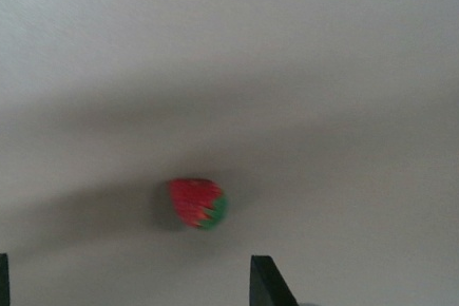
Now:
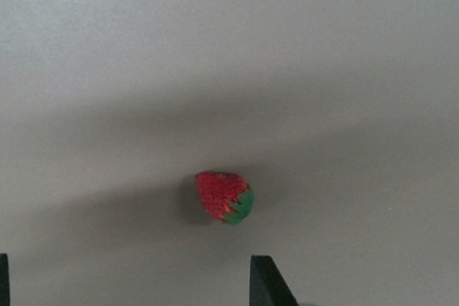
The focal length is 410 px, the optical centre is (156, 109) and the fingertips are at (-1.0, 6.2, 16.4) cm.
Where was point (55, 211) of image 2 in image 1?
[28, 212]
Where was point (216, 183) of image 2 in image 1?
[189, 190]
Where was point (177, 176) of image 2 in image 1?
[150, 179]
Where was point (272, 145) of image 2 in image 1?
[243, 147]
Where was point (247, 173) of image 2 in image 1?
[220, 177]
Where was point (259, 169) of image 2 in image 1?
[231, 172]
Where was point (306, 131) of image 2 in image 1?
[275, 132]
